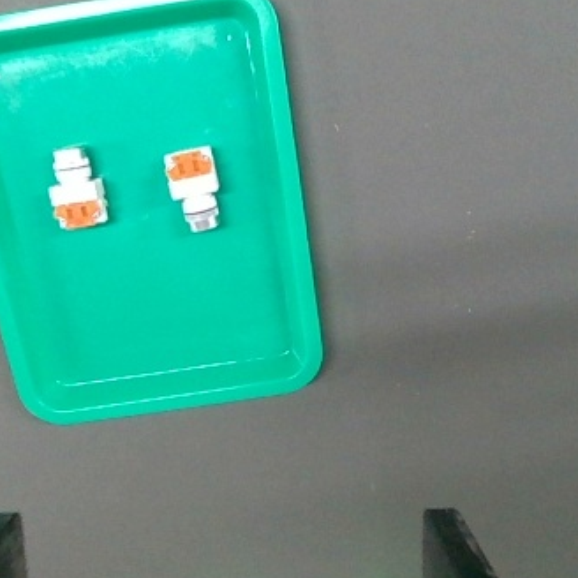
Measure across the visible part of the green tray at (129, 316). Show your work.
Actual size ≈ 32.9 cm
Opposite edges: (97, 1), (159, 408)
Apparent size = √((159 - 97)² + (408 - 1)²) = 412 px
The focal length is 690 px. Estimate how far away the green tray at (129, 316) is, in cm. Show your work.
Distance from the camera = focal length × actual size / apparent size = 690 × 32.9 / 412 = 55.1 cm
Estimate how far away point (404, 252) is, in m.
0.58
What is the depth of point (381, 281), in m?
0.59
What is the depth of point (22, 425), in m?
0.62
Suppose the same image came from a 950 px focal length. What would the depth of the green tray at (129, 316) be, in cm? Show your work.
Distance from the camera = focal length × actual size / apparent size = 950 × 32.9 / 412 = 75.9 cm
